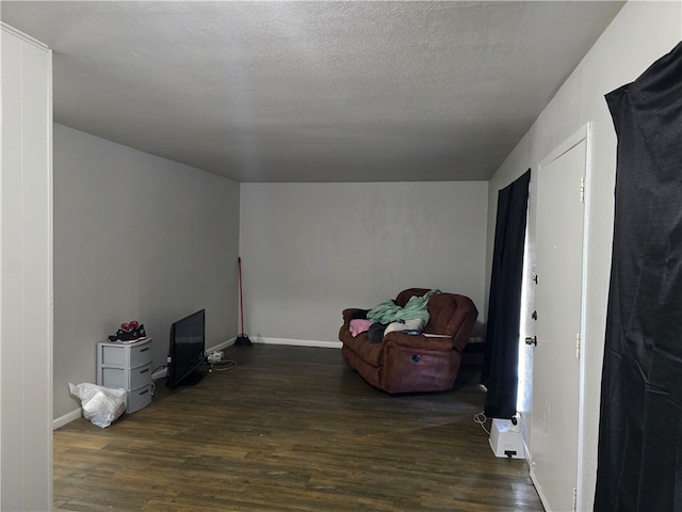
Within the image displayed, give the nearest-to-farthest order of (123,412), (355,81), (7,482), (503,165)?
(7,482)
(355,81)
(123,412)
(503,165)

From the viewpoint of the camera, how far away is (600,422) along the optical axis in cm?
156

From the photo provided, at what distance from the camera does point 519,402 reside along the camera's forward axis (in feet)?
10.8

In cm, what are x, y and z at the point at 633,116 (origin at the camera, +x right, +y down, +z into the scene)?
(90, -43, 136)

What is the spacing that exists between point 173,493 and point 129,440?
88cm

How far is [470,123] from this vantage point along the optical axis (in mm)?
3088

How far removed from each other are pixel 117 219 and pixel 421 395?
3.34m

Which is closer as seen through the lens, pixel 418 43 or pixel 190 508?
pixel 418 43

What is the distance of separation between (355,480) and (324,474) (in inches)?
8.1

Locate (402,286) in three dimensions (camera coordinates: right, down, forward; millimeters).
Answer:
(858, 425, 6207)

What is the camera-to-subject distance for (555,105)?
8.07 ft

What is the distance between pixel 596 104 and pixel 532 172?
1.26 m

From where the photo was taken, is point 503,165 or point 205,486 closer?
point 205,486

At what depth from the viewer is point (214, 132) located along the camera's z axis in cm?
349

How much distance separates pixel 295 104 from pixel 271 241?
398 centimetres

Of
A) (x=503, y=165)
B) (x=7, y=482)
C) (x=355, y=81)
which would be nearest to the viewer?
(x=7, y=482)

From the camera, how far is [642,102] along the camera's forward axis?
1309 millimetres

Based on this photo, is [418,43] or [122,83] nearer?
[418,43]

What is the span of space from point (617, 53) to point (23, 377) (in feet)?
8.72

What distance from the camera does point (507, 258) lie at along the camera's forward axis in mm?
3391

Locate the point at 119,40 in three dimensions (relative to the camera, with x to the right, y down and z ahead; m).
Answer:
(-0.95, -0.92, 1.90)

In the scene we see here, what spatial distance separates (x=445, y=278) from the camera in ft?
19.9

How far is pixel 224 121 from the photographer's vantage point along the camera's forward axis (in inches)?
123
